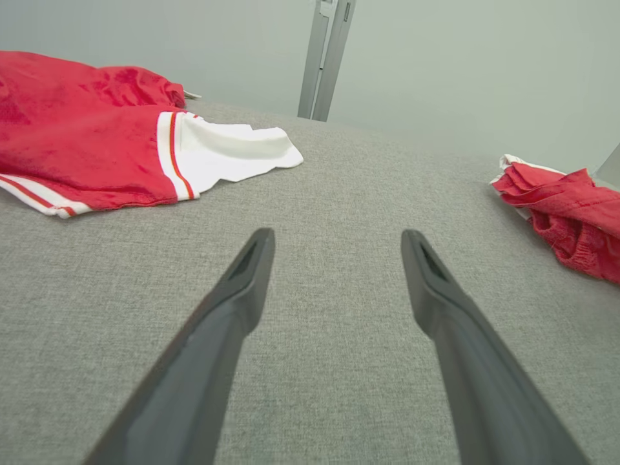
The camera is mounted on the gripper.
| distance camera to the surface at (155, 47) (cm) | 64.7 |
| depth at the surface at (148, 173) (cm) | 24.3 |
| sensor-to-surface at (472, 418) distance (cm) | 5.7 |
| the surface at (546, 31) distance to camera (cm) | 67.3 |
| the surface at (10, 59) camera range (cm) | 27.1 |
